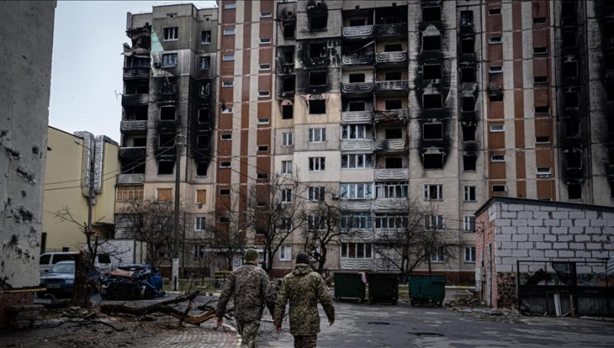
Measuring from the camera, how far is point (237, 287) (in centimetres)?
879

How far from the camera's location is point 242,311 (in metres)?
8.62

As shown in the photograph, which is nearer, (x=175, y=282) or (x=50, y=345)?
(x=50, y=345)

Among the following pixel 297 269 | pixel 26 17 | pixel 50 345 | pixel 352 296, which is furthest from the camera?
pixel 352 296

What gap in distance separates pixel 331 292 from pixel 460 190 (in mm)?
23119

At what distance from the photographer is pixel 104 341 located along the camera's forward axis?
11.6 meters

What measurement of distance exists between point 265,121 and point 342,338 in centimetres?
4763

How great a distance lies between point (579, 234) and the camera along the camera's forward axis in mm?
22656

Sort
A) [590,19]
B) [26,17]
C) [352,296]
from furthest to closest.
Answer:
[590,19] → [352,296] → [26,17]

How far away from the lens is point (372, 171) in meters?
55.3

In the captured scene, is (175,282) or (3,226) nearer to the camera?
(3,226)

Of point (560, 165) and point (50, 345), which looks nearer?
point (50, 345)

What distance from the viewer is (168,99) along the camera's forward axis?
6069 centimetres

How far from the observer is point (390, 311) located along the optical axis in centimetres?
2292

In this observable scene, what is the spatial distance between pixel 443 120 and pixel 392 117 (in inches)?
193

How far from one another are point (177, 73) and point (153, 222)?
18.9 meters

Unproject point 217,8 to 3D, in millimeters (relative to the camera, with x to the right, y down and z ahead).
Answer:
(-10066, -18681, 64250)

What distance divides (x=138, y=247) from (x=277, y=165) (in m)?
21.9

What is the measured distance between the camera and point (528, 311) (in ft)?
71.4

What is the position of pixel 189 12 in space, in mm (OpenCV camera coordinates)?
(-13140, -18155, 63719)

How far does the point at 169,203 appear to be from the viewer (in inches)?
2154

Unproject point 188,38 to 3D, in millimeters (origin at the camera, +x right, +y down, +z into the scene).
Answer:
(-12850, -14744, 61875)

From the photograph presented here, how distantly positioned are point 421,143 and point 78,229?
33.9 metres
